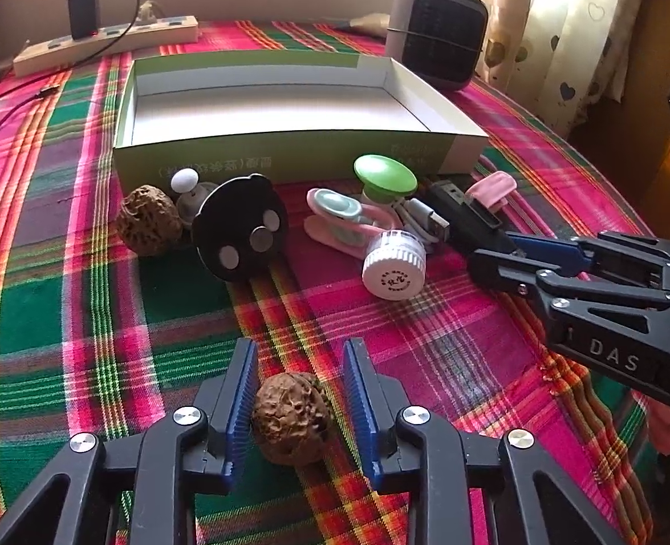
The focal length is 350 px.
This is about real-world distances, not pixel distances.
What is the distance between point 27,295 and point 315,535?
0.153 m

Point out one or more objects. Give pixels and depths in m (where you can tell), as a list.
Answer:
- USB cable (429, 219)
- black disc (242, 228): 0.138 m
- white cap (392, 265): 0.140 m
- green knob (384, 177): 0.162 m
- open green-and-white box (293, 151): 0.172 m
- pink clip (332, 219): 0.155 m

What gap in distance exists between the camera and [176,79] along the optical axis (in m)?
0.232

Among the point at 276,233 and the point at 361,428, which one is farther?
the point at 276,233

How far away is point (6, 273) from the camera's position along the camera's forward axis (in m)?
0.114

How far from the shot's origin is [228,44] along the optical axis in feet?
1.162

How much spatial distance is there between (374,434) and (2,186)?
0.815 feet

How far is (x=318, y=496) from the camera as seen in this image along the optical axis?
0.327 feet

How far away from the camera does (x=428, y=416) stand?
7.9 centimetres

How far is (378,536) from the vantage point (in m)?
0.094

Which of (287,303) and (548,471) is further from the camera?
(287,303)

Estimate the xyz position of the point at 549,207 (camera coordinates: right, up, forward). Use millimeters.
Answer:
(183, 52, 254)

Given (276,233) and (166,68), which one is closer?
(276,233)

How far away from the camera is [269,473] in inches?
3.99

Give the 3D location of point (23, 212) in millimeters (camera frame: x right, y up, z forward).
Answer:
(-173, 33, 137)

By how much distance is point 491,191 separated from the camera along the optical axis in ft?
0.656

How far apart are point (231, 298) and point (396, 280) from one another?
0.069 meters

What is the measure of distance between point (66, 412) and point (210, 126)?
196mm
